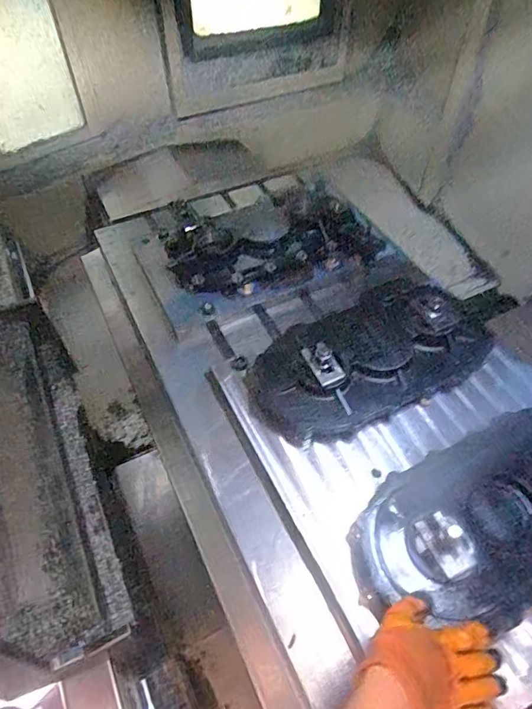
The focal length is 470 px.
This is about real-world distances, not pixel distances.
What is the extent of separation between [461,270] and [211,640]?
159.4 centimetres

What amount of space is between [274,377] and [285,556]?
26.4cm

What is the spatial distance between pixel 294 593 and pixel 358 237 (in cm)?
65.1

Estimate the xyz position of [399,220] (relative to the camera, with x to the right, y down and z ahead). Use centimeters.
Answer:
(55.7, -55.7, 196.0)

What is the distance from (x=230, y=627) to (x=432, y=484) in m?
0.51

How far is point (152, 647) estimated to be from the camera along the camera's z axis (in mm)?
865

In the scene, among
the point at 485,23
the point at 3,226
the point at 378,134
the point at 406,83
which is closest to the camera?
the point at 3,226

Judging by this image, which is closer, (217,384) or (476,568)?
(476,568)

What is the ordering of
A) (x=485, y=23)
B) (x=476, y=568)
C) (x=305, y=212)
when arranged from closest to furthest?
(x=476, y=568) → (x=305, y=212) → (x=485, y=23)

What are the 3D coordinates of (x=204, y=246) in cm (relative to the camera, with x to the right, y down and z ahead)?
(-12.5, -22.0, 95.7)

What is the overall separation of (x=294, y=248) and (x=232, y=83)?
865 millimetres

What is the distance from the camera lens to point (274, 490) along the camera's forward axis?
695 millimetres

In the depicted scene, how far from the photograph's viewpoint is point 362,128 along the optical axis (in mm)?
1789

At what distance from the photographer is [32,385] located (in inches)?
35.93

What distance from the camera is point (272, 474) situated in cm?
70.6

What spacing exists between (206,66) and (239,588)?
141.2cm

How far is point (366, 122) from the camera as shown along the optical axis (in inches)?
69.56

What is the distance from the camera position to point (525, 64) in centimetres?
147.4

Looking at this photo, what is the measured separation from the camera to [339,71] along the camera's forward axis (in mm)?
1623

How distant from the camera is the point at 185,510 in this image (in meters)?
1.07

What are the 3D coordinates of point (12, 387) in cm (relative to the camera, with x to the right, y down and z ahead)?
(-47.0, 6.2, 87.5)

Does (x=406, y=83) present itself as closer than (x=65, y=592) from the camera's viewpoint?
No

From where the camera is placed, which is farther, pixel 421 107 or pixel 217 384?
pixel 421 107
